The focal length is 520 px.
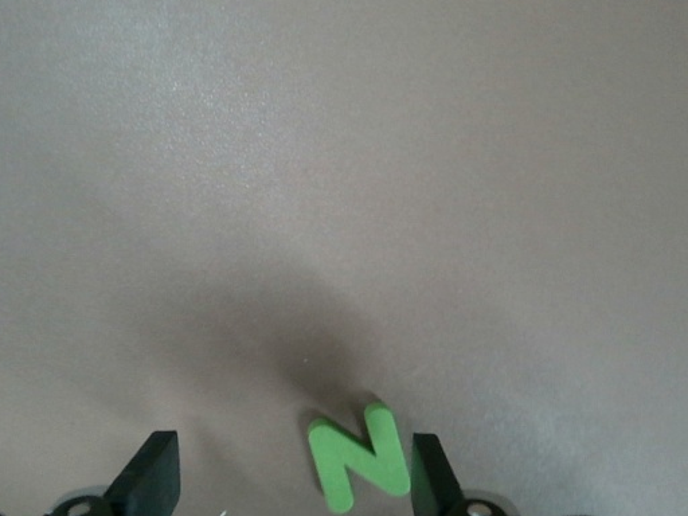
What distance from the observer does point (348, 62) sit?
6.92 inches

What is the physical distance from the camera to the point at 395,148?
0.18 m

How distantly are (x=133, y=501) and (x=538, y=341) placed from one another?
13.8cm

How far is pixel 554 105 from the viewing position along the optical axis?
7.15 inches

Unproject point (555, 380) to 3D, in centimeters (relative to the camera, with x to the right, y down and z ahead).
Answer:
(7.5, 4.4, 18.5)

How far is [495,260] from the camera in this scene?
18.2 centimetres

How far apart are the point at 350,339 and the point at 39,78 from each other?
0.13 metres

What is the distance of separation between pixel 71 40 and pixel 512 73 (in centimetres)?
14.7

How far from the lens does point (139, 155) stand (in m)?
0.17

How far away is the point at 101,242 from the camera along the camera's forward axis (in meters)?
0.17

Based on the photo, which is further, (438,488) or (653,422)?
(653,422)

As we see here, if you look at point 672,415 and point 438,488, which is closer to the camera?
point 438,488

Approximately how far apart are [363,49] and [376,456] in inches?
5.42

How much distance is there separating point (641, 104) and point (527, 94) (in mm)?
41

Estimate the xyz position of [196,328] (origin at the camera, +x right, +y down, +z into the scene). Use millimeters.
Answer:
(-50, 24, 175)

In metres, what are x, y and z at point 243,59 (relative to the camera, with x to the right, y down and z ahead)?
(-0.033, -0.066, 0.173)

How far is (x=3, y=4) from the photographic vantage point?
0.17m

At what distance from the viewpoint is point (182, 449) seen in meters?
0.18

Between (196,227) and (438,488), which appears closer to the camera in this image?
(438,488)

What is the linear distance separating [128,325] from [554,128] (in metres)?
0.16

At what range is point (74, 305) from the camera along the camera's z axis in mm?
172
